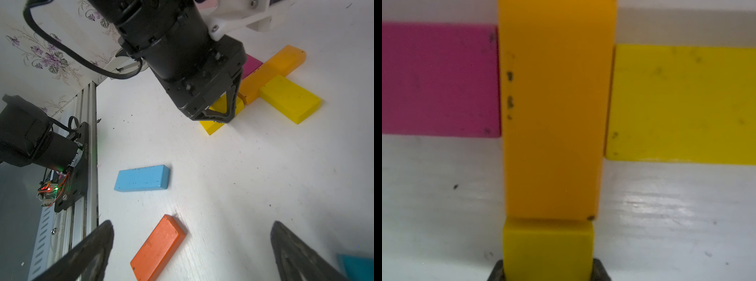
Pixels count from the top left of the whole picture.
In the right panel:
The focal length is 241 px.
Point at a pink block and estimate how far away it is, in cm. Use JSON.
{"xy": [388, 79], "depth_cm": 6.5}
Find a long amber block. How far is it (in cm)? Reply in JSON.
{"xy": [556, 72], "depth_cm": 6.3}
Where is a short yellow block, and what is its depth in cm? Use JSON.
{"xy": [546, 250], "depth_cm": 7.7}
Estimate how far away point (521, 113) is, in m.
0.066
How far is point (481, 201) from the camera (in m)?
0.092
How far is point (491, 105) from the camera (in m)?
0.066
